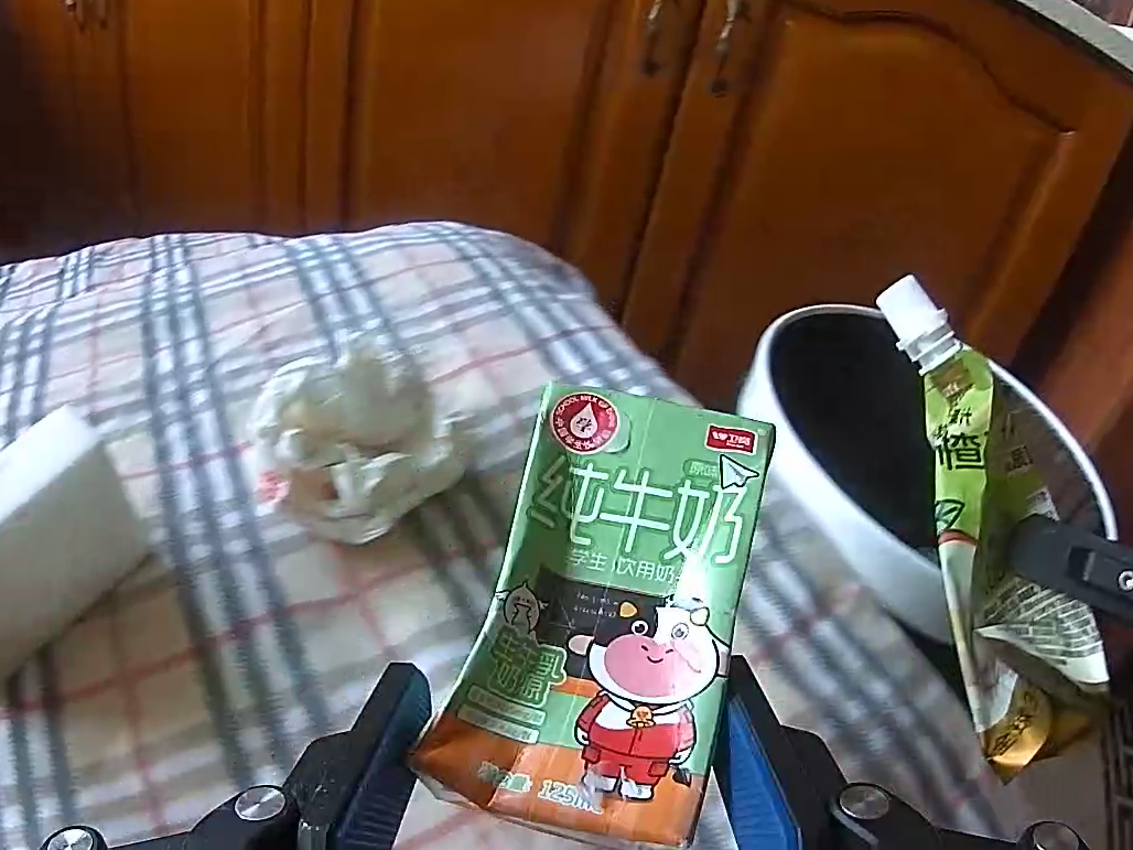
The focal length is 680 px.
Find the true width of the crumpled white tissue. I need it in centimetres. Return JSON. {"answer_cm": 6.2}
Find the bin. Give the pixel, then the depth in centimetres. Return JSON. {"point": [826, 485], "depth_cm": 23.2}
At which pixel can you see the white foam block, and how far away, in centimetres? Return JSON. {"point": [15, 551], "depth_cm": 13.8}
